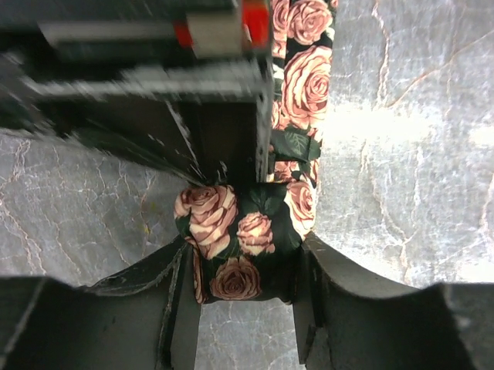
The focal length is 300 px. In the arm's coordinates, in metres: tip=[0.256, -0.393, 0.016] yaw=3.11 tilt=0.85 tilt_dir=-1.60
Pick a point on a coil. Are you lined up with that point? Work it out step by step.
Coil: at (240, 250)
Spot straight below the gripper: (248, 223)
Offset right in the image: about -0.002 m
Offset up in the image: about -0.003 m
Image right, in the arm's axes = (cos(yaw), sin(yaw)) = (cos(3.11), sin(3.11)) = (-1.000, 0.032)
Image up, in the arm's axes = (-sin(yaw), cos(yaw)) = (-0.032, -1.000)
Move = offset right * image right + offset up * image up = -0.002 * (-1.000, 0.032) + (-0.003) * (-0.032, -1.000) = (0.002, 0.003) m
New position = tip + move = (0.256, -0.393) + (0.002, 0.003) = (0.258, -0.390) m
Length of the move = sqrt(0.002^2 + 0.003^2) = 0.004 m
Lined up (within 0.02 m)? 0.004 < 0.02, so yes
